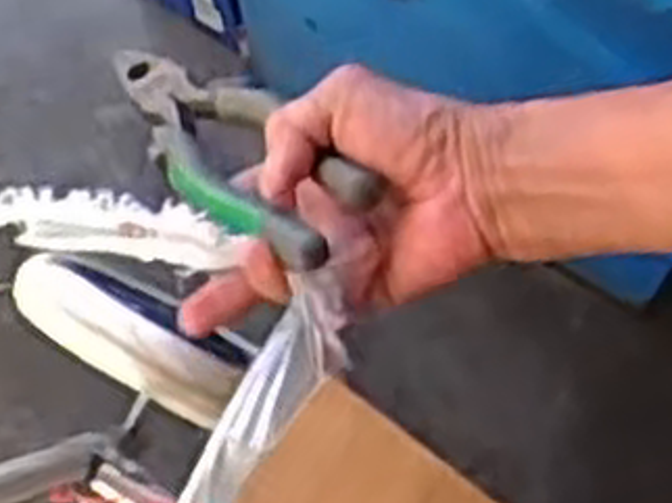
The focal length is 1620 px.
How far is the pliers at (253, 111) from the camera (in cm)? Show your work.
Edge pixels: (118, 76), (325, 238)
True span across the view ~ 11.0 cm
Span in the image = sqrt((325 - 118)**2 + (238 - 76)**2) = 263 px
Distance = focal length * true span / span in the image = 1620 * 11.0 / 263 = 67.8 cm
